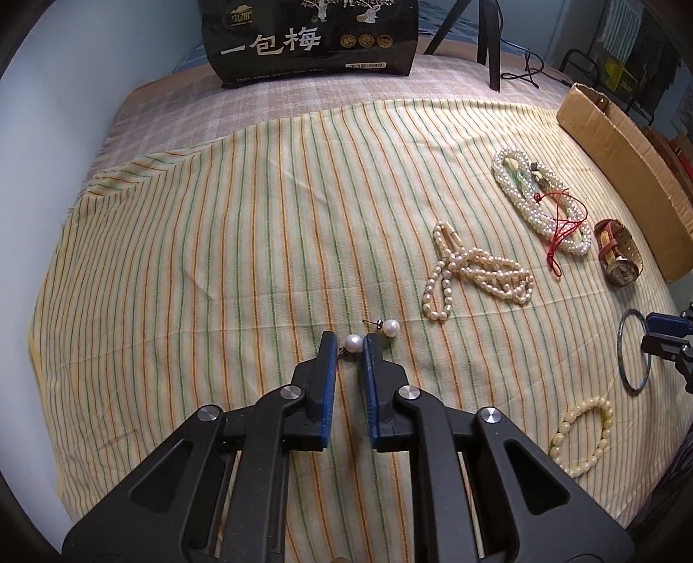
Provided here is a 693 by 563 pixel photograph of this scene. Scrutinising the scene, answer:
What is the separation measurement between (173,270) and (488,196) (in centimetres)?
20.9

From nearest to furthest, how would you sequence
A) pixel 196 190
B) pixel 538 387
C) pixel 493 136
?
pixel 538 387 → pixel 196 190 → pixel 493 136

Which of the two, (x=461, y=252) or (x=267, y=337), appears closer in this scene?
(x=267, y=337)

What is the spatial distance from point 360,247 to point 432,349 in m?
0.065

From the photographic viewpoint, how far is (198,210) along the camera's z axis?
15.3 cm

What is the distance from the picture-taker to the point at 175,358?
0.376ft

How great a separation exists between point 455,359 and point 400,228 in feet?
0.255

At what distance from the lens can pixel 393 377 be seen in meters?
0.087

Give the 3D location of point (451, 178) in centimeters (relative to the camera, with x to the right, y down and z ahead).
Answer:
(7.3, -6.6, 16.8)

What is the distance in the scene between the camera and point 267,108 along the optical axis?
0.206 metres

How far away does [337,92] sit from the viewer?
21.7 centimetres

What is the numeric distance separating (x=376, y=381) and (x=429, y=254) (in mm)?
83

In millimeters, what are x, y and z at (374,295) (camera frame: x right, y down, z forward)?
(13, 11, 132)

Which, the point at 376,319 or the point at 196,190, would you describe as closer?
the point at 376,319

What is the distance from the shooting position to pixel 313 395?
7.6cm

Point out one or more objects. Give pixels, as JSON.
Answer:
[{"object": "small pearl strand", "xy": [474, 270]}, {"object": "tripod leg", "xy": [489, 43]}, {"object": "black printed bag", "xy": [312, 39]}]

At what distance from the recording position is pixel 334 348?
10.9cm

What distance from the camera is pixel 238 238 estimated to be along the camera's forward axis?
14.4 cm
